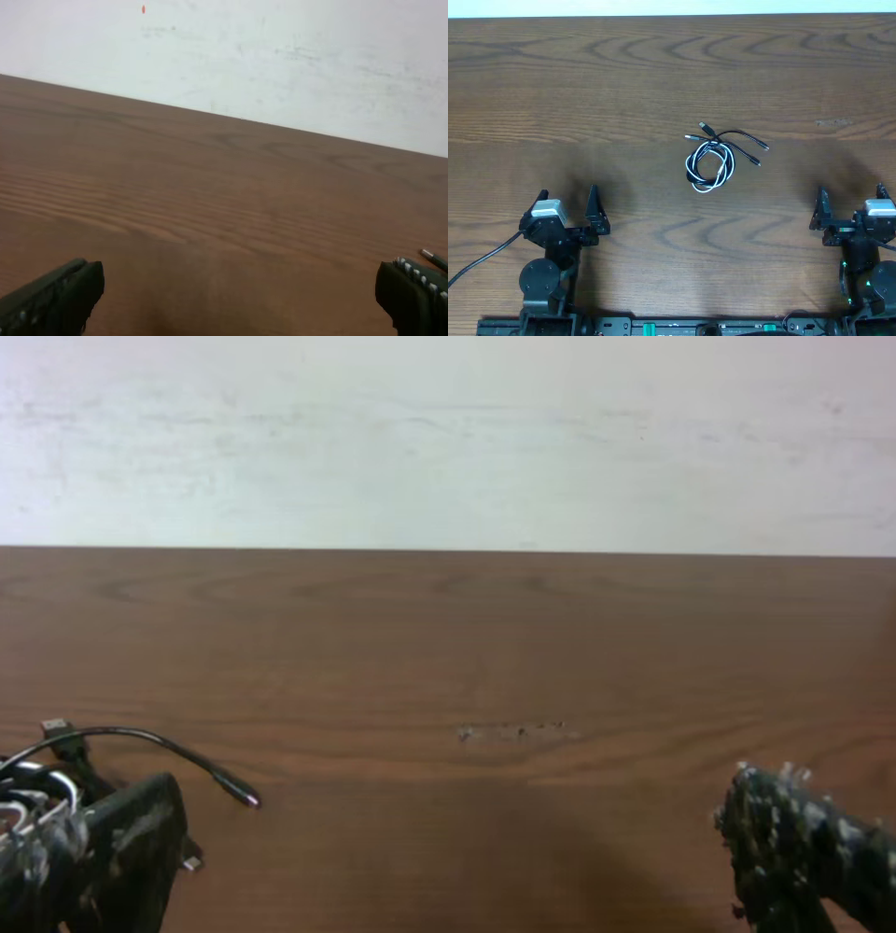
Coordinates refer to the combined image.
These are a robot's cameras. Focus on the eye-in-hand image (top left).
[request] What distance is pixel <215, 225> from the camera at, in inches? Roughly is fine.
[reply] 14
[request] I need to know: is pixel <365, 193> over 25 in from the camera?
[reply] no
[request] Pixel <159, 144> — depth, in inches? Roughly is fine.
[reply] 19
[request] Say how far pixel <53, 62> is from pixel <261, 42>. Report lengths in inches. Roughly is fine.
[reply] 16
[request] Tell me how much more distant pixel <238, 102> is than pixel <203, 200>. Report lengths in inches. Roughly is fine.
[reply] 8
